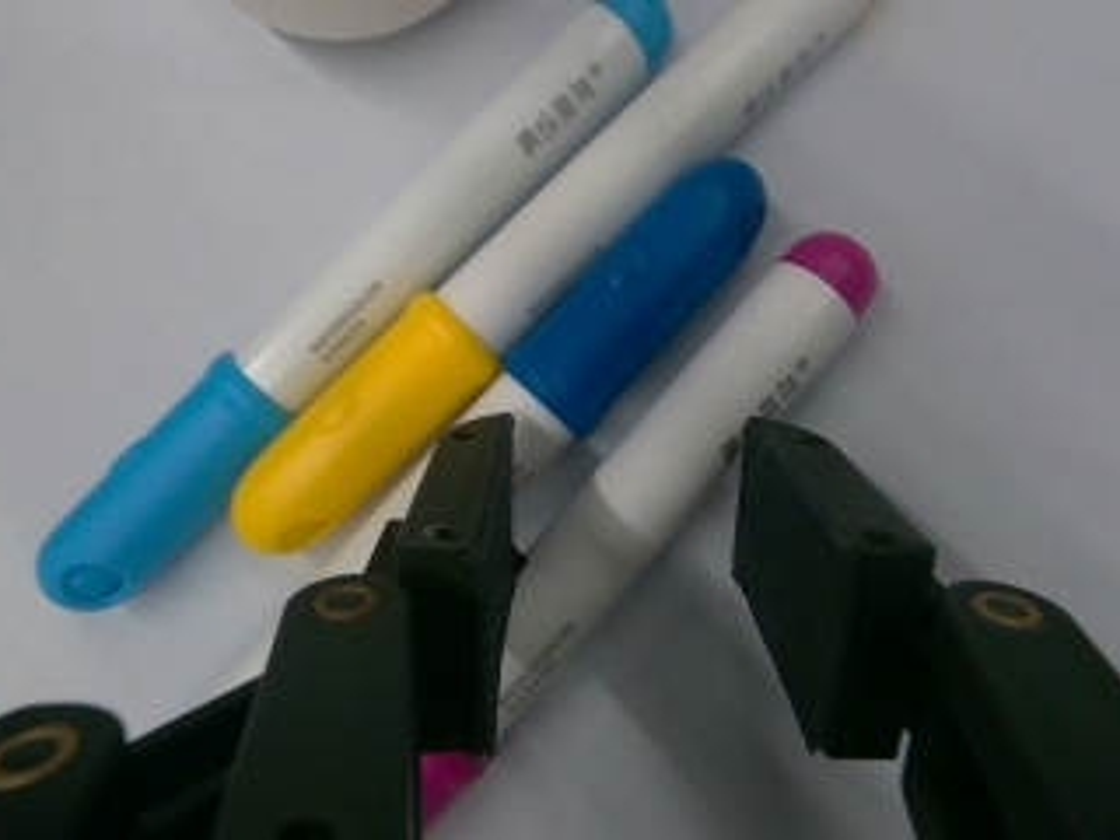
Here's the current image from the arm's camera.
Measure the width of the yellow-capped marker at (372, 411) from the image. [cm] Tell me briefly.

Looks like 1.6 centimetres.

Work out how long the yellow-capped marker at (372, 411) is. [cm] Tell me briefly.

Approximately 4.7 centimetres.

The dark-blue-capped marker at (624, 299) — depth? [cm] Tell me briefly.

11.0 centimetres, roughly.

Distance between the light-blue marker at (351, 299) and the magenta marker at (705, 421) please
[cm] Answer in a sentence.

It comes to 5.7 centimetres.

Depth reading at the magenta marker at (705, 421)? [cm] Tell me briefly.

Approximately 10.5 centimetres.

